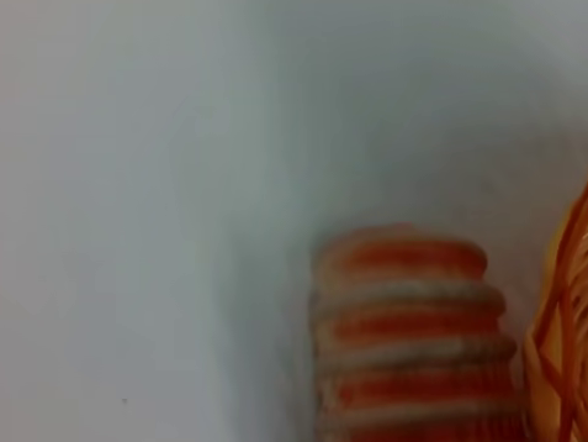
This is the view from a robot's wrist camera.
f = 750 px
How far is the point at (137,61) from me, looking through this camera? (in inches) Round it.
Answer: I'd say 10 in.
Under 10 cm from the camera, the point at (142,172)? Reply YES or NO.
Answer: NO
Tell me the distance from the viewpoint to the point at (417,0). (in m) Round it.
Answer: Its depth is about 0.30 m.
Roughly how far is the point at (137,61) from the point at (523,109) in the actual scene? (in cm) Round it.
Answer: It comes to 15 cm.
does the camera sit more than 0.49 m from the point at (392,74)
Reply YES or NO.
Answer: NO
